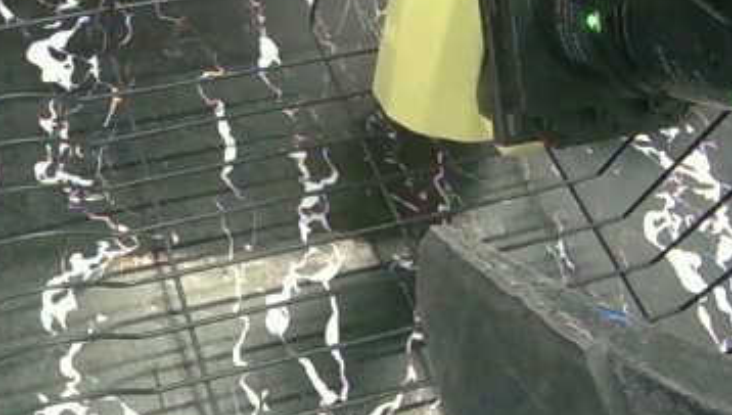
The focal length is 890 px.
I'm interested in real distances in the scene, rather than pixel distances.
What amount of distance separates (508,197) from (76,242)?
23.0 centimetres

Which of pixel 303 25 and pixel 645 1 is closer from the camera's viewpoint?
pixel 645 1

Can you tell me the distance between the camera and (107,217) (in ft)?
1.436

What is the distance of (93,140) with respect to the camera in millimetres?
456

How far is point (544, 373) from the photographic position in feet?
0.360

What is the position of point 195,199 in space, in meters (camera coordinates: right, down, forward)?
(-0.089, -0.004, 0.456)

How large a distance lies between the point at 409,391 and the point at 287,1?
24.6 cm

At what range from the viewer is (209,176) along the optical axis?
465 millimetres

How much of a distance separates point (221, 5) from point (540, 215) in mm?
218

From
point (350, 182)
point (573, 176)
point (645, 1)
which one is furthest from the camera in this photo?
point (573, 176)

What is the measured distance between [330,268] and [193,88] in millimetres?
129

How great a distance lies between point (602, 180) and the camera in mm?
525

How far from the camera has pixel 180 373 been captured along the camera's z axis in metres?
0.409

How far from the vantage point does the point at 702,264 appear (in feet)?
1.688

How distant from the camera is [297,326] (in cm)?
43.6

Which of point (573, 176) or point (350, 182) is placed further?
point (573, 176)

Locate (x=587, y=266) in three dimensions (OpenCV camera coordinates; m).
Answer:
(0.110, 0.029, 0.495)

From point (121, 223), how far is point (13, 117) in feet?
0.289

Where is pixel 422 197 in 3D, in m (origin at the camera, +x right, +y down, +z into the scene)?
(0.027, -0.006, 0.491)

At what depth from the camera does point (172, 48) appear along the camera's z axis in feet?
1.644

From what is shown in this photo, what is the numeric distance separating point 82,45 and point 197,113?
0.263ft

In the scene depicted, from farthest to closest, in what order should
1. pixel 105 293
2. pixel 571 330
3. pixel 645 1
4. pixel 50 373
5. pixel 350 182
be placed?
1. pixel 350 182
2. pixel 105 293
3. pixel 50 373
4. pixel 645 1
5. pixel 571 330

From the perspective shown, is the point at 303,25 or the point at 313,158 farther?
the point at 303,25
